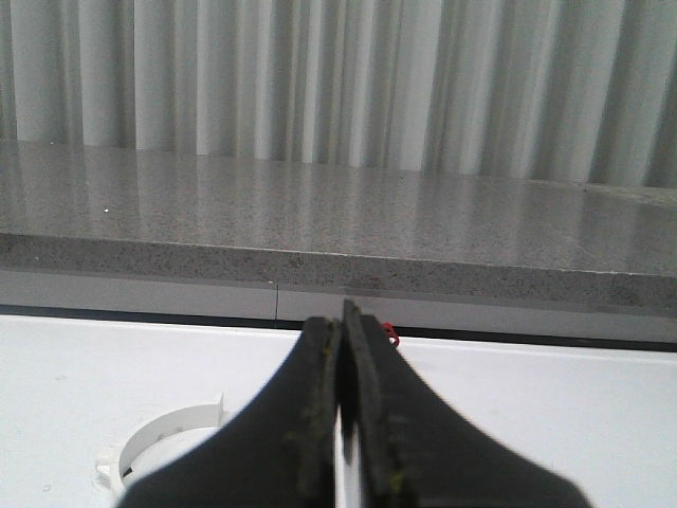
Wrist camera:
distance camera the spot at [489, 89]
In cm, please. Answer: About 108.5 centimeters.
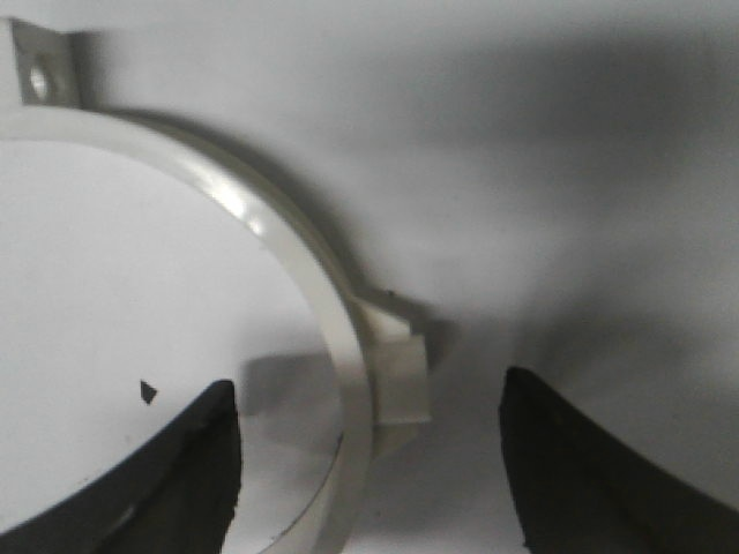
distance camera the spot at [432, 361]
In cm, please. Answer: About 13.0 centimeters.
